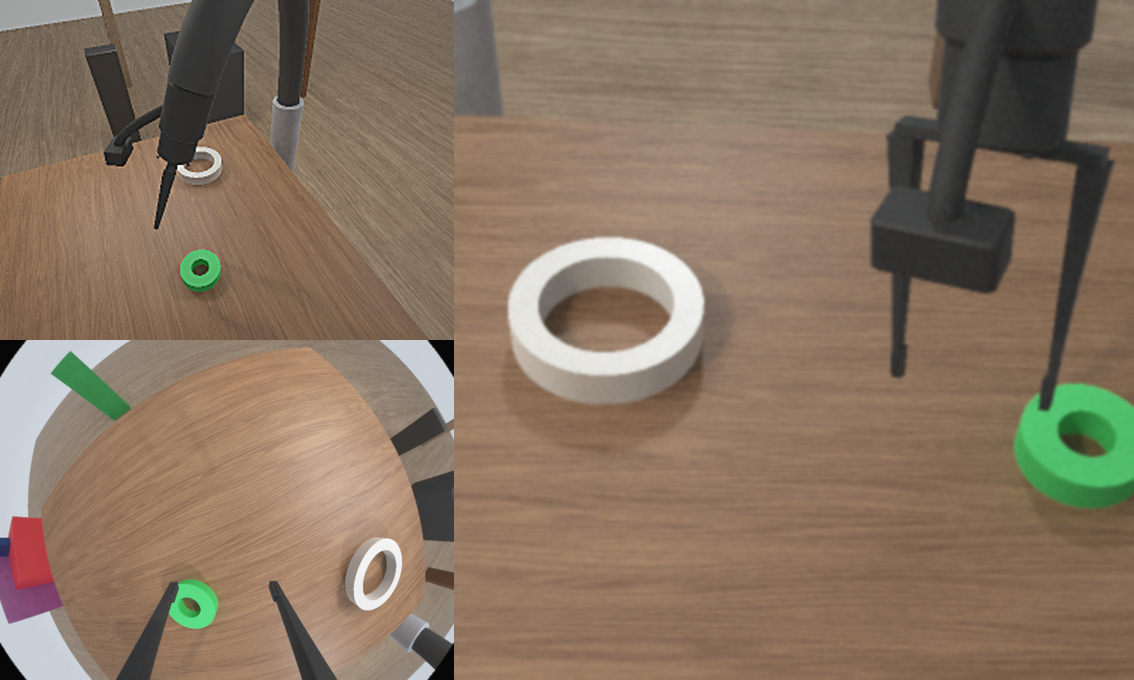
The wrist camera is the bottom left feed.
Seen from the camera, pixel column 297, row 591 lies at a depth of 18.4 cm.
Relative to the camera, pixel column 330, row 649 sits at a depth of 16.2 cm.
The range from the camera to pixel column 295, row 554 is 18.9 cm.
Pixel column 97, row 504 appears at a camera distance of 23.9 cm.
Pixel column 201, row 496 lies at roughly 21.1 cm from the camera.
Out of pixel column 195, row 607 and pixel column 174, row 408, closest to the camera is pixel column 195, row 607.
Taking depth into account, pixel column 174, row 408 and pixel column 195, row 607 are 31.6 cm apart.
